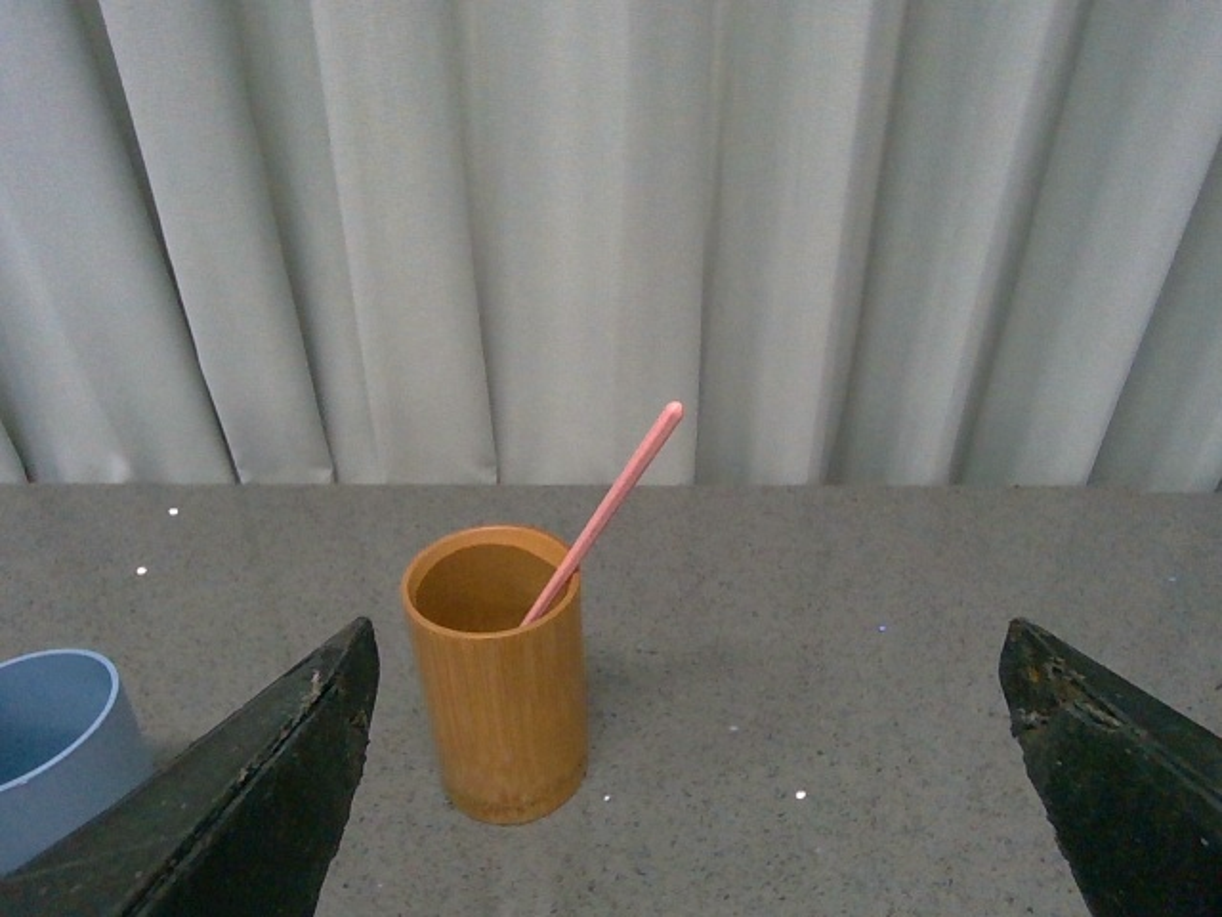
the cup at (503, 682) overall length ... 14.8cm
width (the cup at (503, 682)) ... 7.4cm
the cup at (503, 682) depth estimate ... 32.7cm
